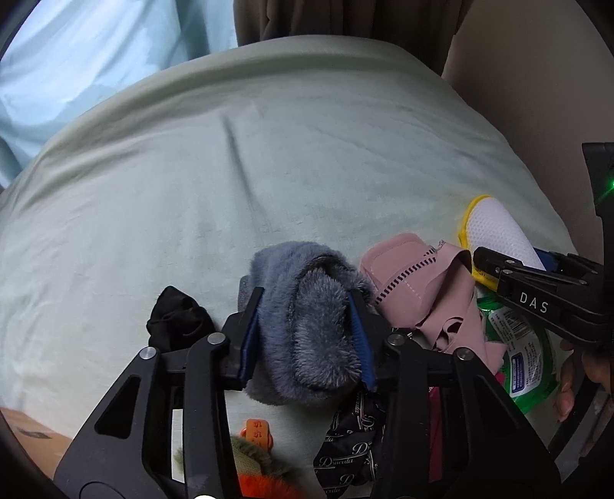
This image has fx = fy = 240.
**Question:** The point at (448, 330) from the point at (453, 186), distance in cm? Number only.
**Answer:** 15.7

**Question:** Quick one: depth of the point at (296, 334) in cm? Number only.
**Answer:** 9.2

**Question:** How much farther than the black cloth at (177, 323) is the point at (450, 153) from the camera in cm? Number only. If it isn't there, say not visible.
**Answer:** 10.2

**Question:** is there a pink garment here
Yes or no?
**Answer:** yes

